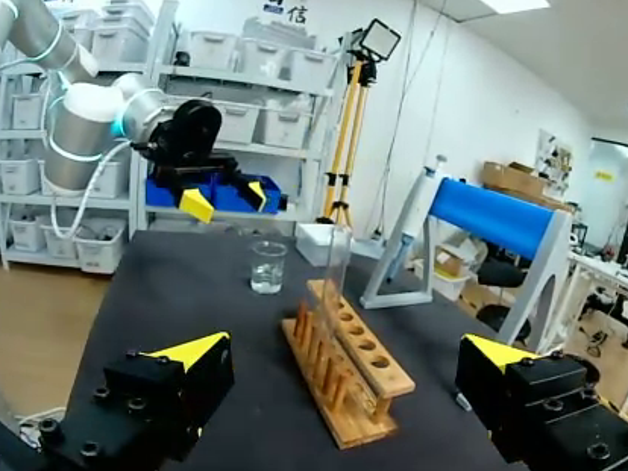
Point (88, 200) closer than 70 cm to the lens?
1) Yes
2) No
2

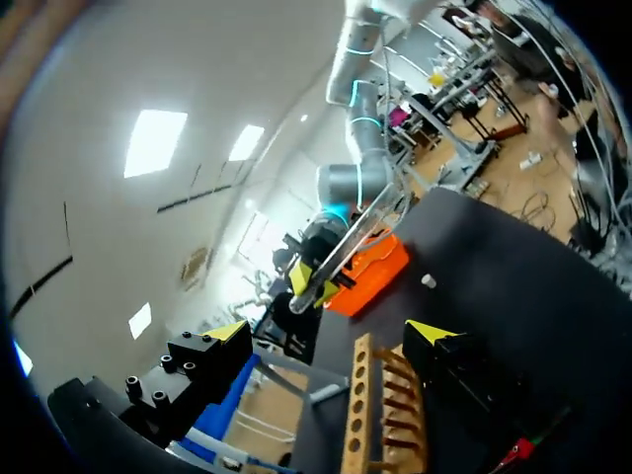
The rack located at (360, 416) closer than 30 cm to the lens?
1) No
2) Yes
2

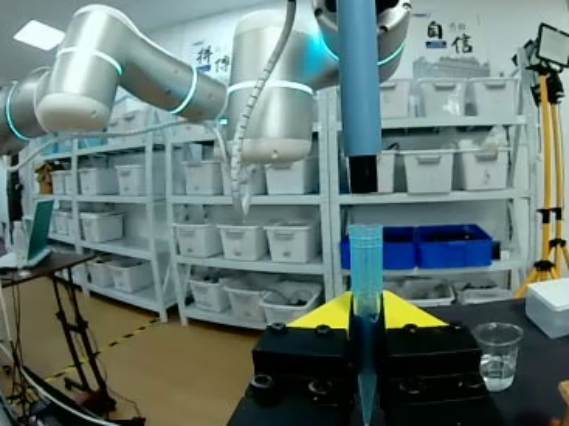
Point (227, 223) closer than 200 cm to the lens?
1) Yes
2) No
2

